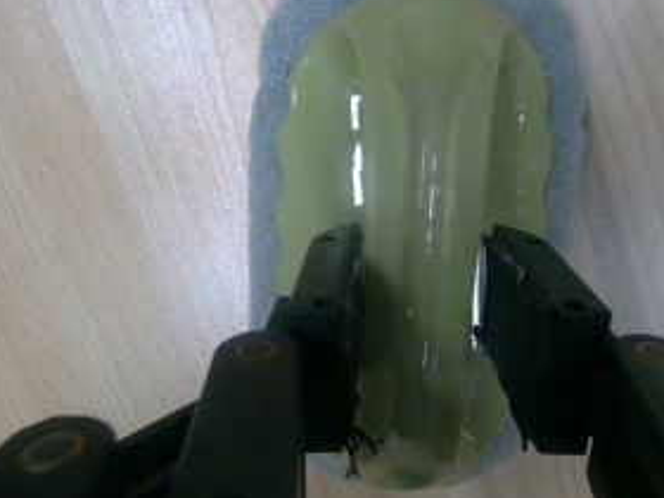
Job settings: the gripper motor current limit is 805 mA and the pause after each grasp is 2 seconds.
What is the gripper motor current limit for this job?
The gripper motor current limit is 805 mA.

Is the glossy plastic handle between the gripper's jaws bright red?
No, the glossy plastic handle is yellow-green.

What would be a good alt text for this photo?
A black two-jawed gripper straddles a shiny green handle with a blue-grey pad beneath it, on a pale wood-grain surface.

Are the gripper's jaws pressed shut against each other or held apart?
The jaws are held apart, one on each side of the handle.

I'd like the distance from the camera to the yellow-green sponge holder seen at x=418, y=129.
About 89 millimetres from the camera.

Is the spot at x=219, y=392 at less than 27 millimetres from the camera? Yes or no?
No

